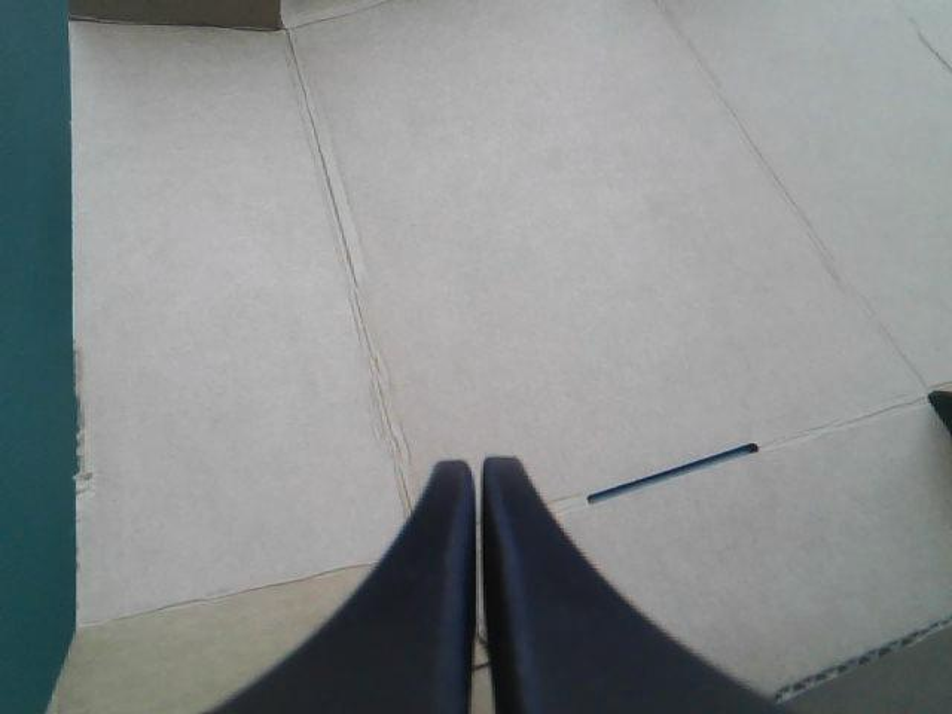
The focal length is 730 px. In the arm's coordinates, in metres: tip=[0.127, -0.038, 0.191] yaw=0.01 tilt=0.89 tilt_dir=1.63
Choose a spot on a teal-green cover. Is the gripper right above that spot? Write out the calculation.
Teal-green cover: pixel (37, 397)
Going straight down, the gripper lands at: (508, 625)
Offset right in the image ≈ -0.179 m
Offset up in the image ≈ 0.090 m
Image right, in the arm's axes = (cos(yaw), sin(yaw)) = (cos(0.01), sin(0.01)) = (1.000, 0.010)
Image up, in the arm's axes = (-sin(yaw), cos(yaw)) = (-0.010, 1.000)
Move = offset right * image right + offset up * image up = -0.179 * (1.000, 0.010) + 0.090 * (-0.010, 1.000) = (-0.180, 0.088) m
Goal = tip + move = (0.127, -0.038) + (-0.180, 0.088) = (-0.053, 0.050) m
Length of the move = sqrt((-0.180)^2 + 0.088^2) = 0.200 m
Lined up (within 0.02 m)? 0.200 >= 0.02, so no
